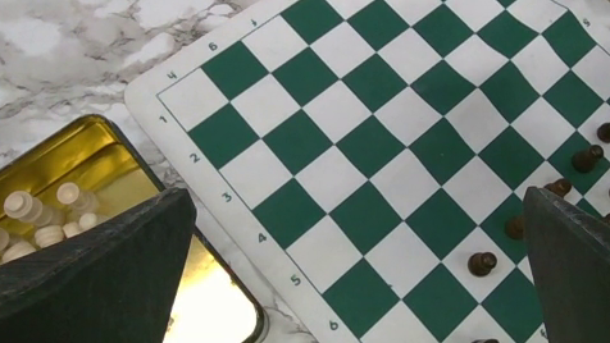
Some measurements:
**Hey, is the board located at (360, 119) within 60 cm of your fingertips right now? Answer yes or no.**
yes

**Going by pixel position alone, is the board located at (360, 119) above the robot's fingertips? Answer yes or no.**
yes

